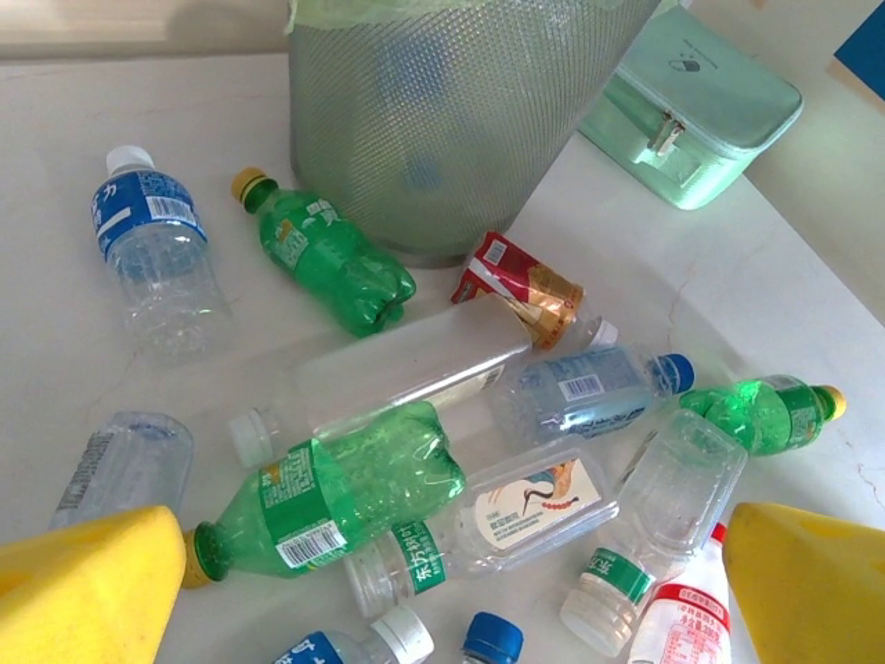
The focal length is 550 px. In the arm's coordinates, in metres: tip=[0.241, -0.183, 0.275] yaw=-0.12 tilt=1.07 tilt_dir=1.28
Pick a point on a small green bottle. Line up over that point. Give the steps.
Small green bottle: at (772, 414)
Going straight down, the gripper lands at: (327, 640)
Gap right in the picture ≈ 0.311 m
Gap up in the picture ≈ 0.152 m
Picture right, in the arm's axes = (cos(yaw), sin(yaw)) = (cos(-0.12), sin(-0.12)) = (0.993, -0.120)
Picture up, in the arm's axes = (-sin(yaw), cos(yaw)) = (0.120, 0.993)
Move = gap right × picture right + gap up × picture up = 0.311 × (0.993, -0.120) + 0.152 × (0.120, 0.993) = (0.327, 0.114) m
New position = tip + move = (0.241, -0.183) + (0.327, 0.114) = (0.568, -0.069) m
Length of the move = √(0.327² + 0.114²) = 0.346 m
Lined up before the move (within 0.02 m)? 0.346 ≥ 0.02, so no
